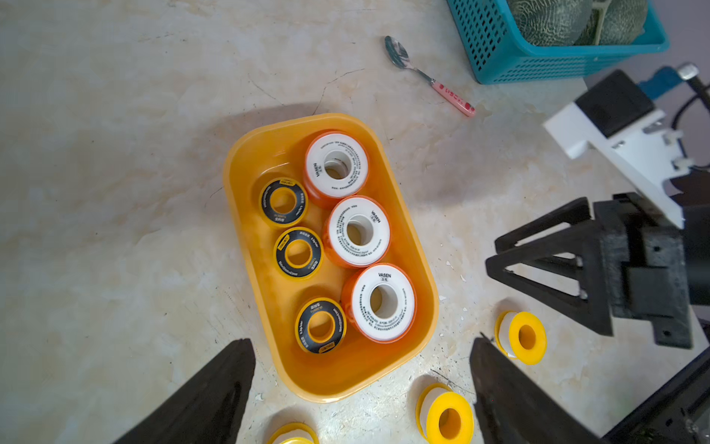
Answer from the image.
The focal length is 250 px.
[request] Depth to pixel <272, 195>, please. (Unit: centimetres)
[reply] 28.0 centimetres
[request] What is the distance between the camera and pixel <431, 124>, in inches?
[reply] 14.8 inches
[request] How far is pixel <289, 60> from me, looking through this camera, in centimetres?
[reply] 33.9 centimetres
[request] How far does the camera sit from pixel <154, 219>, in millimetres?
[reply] 262 millimetres
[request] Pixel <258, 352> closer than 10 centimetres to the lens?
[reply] no
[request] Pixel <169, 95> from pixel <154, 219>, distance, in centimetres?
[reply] 14.0 centimetres
